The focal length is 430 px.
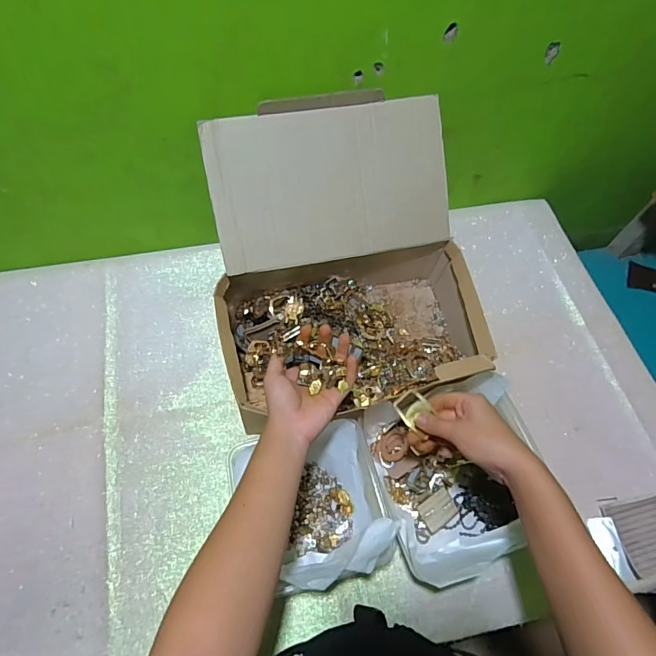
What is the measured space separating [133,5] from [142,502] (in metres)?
0.549

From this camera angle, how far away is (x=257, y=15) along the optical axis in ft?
1.534

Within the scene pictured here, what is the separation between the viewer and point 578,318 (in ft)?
2.219

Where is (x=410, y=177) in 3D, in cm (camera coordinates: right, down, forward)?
(11.2, -20.5, 58.4)

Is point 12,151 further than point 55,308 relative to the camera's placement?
No

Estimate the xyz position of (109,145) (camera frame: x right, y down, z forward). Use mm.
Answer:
(-276, -231, 544)

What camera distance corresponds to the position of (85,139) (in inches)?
20.86

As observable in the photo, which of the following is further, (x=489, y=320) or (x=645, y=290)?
(x=645, y=290)

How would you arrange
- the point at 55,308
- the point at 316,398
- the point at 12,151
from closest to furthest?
the point at 316,398
the point at 12,151
the point at 55,308

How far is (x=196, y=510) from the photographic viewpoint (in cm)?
52.8

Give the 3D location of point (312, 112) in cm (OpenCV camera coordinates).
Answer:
(-1.9, -27.5, 54.8)

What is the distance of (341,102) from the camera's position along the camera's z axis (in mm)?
544

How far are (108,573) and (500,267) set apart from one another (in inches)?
27.88

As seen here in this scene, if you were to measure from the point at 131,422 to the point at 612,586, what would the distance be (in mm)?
545

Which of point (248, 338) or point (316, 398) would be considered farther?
point (248, 338)

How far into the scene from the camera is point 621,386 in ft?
2.050

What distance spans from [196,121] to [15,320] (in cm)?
40.3

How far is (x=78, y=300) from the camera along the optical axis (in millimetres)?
660

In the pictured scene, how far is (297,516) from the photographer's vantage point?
519mm

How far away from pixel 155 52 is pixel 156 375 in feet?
1.298

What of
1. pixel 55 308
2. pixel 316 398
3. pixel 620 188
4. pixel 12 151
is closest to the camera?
pixel 316 398

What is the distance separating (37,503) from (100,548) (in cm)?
9.8

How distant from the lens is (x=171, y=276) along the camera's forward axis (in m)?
0.684
